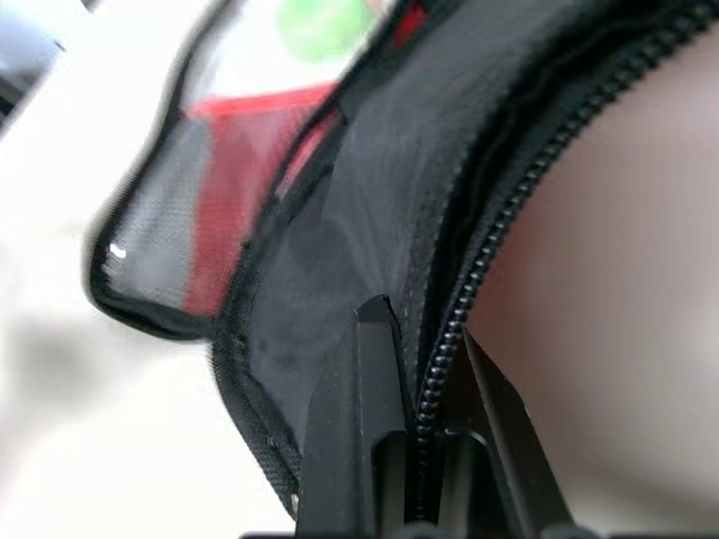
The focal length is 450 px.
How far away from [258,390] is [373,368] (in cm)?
8.1

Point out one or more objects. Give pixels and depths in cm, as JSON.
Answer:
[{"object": "zipper teeth", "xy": [472, 288], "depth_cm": 6.5}]

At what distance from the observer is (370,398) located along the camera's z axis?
0.063 metres

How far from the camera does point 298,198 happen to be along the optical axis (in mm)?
172

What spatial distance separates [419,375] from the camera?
0.217ft

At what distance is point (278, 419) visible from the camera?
0.126m

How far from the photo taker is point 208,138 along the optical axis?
8.99 inches

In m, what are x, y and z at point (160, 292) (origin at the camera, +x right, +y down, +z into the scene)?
(-0.088, 0.011, 0.199)

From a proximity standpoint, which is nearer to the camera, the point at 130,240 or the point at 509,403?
the point at 509,403

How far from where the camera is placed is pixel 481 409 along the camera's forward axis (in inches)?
2.53

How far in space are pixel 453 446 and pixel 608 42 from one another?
6.3 cm

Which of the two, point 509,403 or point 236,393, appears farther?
point 236,393

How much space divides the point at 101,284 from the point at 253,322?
0.375 ft

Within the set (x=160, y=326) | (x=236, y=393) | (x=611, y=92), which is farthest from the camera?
(x=160, y=326)

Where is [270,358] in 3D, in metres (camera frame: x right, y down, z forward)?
(-0.027, 0.029, 0.141)

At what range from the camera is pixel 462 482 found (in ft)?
0.205

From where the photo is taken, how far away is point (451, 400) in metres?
0.066

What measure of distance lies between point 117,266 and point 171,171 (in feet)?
0.186
